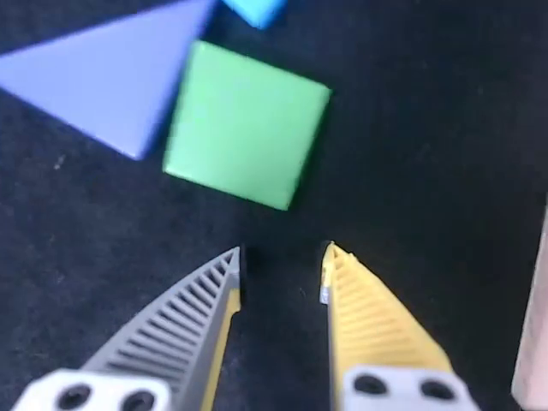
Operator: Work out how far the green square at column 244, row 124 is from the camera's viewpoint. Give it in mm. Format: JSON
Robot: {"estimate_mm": 101}
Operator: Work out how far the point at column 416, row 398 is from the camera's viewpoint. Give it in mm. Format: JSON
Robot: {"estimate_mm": 69}
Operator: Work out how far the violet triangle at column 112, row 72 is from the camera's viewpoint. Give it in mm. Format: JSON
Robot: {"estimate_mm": 99}
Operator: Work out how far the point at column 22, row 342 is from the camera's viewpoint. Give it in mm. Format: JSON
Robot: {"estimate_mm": 130}
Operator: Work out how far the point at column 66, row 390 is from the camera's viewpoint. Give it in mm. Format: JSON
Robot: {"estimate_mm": 69}
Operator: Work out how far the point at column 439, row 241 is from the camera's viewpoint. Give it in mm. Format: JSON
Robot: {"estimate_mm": 119}
